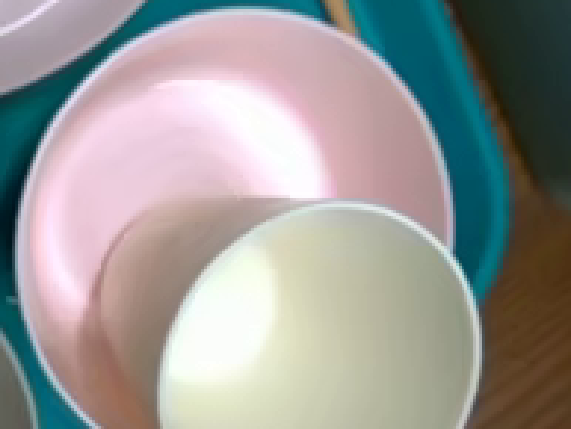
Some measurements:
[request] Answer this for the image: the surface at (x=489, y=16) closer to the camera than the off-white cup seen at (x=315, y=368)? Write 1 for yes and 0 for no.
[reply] 0
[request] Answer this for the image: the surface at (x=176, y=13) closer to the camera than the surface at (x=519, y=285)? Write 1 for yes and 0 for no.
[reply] 1
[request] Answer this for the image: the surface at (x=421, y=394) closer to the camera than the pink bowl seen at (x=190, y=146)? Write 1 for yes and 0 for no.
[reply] 1
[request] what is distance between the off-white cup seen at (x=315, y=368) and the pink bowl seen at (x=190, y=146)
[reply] 2.8 inches.
